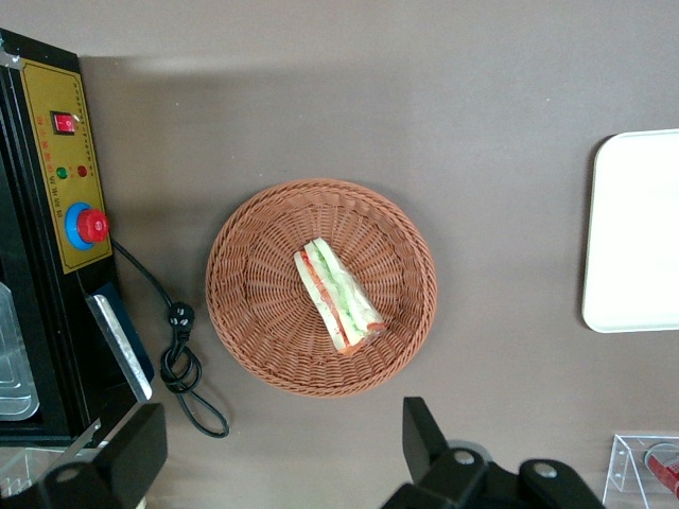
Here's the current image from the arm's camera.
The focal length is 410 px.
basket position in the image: 256,318
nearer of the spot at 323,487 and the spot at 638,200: spot at 638,200
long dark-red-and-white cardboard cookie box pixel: Not in frame
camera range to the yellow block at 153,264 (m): Can't see any yellow block
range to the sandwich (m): 0.52
